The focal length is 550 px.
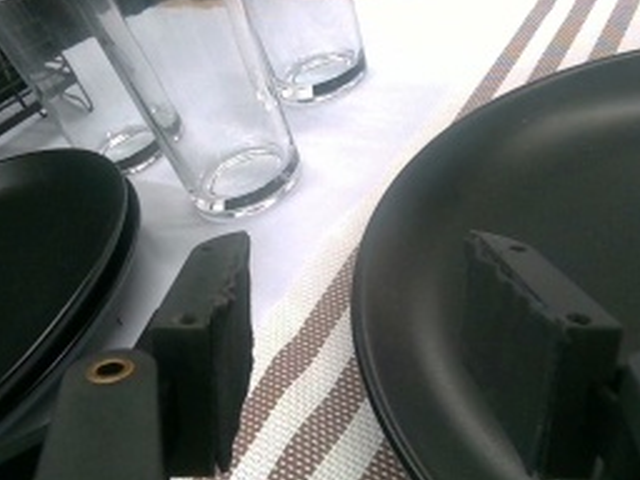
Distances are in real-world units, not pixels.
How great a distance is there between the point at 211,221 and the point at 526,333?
20.0 centimetres

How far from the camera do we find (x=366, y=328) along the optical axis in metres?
0.146

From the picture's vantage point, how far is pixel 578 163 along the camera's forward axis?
19.8cm

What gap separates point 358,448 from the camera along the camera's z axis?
149 mm

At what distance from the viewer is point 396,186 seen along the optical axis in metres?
0.187

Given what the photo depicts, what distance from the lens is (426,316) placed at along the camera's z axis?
0.527 ft

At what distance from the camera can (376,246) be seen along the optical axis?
6.65 inches

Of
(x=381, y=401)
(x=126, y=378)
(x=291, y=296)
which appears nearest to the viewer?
(x=126, y=378)

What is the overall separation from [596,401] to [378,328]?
82 millimetres

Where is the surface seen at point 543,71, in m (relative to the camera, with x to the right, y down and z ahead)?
(0.110, -0.083, 0.270)

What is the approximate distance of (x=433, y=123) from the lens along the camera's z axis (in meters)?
0.264

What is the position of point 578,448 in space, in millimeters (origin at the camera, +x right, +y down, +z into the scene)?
(34, 27, 71)

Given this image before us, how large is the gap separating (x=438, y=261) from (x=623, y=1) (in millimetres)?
226

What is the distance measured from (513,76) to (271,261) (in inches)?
6.20

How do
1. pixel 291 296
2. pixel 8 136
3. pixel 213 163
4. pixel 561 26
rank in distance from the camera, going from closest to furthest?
pixel 291 296 < pixel 213 163 < pixel 561 26 < pixel 8 136

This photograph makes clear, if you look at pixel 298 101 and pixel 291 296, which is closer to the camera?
pixel 291 296

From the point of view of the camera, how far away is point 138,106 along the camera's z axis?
0.222 meters

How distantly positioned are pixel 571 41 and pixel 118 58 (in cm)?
22.5

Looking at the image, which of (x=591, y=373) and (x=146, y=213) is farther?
(x=146, y=213)

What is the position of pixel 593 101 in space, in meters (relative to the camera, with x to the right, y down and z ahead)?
(0.103, -0.052, 0.206)

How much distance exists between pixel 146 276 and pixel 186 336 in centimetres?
17.9

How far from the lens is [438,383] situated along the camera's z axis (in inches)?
5.63
